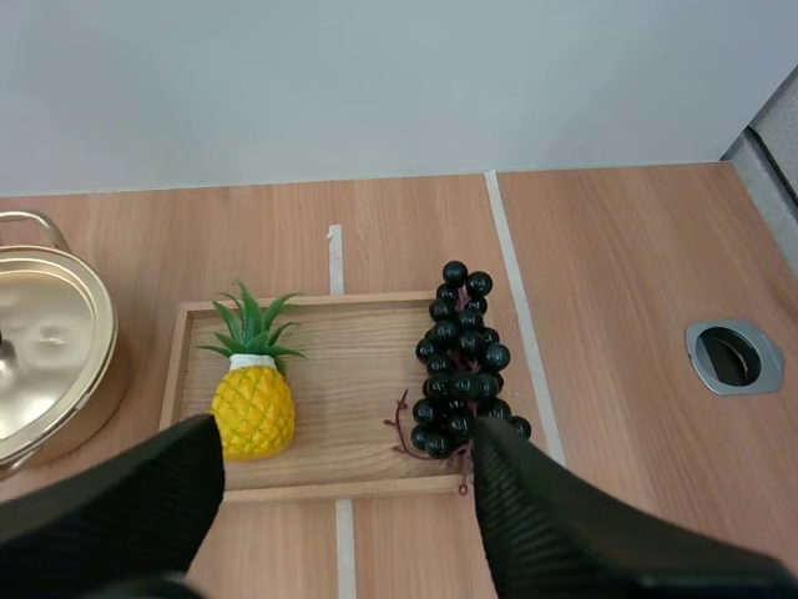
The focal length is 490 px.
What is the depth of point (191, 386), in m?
0.38
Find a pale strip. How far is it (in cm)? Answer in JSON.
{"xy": [503, 230], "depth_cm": 47.2}
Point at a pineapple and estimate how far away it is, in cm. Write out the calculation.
Pixel: (253, 406)
Opposite edges: (246, 287), (260, 457)
Size in the image = sqrt((260 - 246)^2 + (457 - 287)^2) = 171 px
True size ≈ 12.2 cm
Distance = focal length * true size / size in the image = 490 * 12.2 / 171 = 35.0 cm
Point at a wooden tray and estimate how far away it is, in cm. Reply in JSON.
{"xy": [358, 340], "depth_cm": 40.5}
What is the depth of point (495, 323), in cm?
42.4
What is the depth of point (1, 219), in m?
0.36
